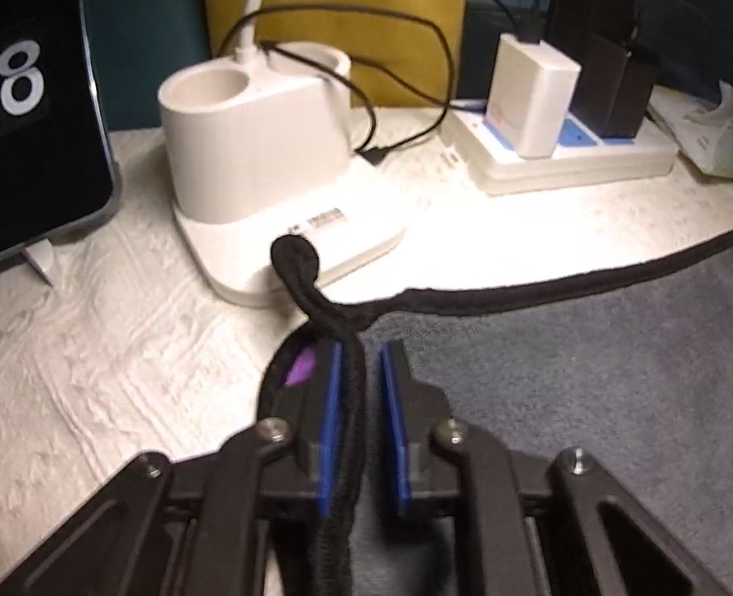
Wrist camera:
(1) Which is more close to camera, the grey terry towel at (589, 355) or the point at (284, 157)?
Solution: the grey terry towel at (589, 355)
